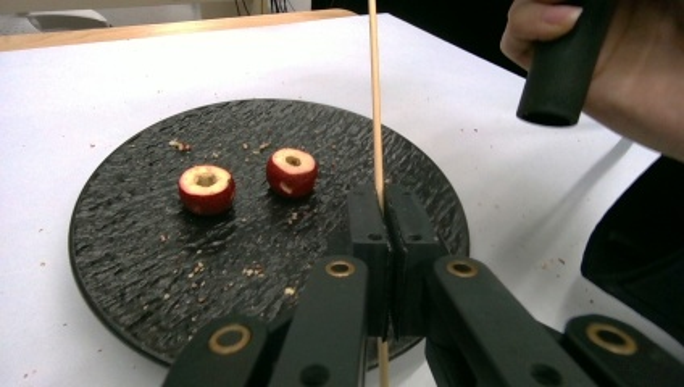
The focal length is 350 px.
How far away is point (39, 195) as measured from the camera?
19.9 cm

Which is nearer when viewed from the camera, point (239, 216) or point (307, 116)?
point (239, 216)

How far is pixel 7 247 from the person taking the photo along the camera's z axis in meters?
0.172

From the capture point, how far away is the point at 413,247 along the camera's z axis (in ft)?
0.239

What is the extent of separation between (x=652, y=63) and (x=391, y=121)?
0.669 ft

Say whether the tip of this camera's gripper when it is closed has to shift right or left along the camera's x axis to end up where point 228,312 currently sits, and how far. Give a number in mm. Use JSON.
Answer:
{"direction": "left", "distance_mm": 59}

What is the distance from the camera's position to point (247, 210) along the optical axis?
204 mm

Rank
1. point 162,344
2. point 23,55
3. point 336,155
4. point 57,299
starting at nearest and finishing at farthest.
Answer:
1. point 162,344
2. point 57,299
3. point 336,155
4. point 23,55

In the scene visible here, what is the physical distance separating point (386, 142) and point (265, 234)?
11.8 centimetres

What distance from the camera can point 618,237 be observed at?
0.556 feet

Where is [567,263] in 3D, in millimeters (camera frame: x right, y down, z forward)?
(145, 45, 225)

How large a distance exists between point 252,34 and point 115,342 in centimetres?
38.2

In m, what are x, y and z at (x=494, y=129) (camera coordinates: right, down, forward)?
(0.150, -0.063, 0.345)

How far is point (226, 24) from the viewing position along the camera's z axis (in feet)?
1.522

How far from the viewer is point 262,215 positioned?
0.666 ft

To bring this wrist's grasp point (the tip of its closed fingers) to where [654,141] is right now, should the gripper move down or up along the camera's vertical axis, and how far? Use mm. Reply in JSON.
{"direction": "up", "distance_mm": 29}

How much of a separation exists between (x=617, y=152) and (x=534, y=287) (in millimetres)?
238

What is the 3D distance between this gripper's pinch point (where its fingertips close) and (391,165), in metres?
0.139

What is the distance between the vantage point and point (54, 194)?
20.1 centimetres

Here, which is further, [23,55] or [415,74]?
[415,74]

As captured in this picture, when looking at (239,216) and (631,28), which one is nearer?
(631,28)

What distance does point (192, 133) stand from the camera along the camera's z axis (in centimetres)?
23.5

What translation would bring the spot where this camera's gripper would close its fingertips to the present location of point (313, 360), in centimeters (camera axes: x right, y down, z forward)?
(-1.4, 1.6, -6.5)

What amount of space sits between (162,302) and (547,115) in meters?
0.177

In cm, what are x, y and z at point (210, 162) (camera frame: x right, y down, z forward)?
(-8.5, -2.1, 22.5)

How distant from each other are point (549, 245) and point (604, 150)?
0.602 feet

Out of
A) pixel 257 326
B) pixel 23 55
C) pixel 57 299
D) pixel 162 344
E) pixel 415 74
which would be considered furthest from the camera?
pixel 415 74
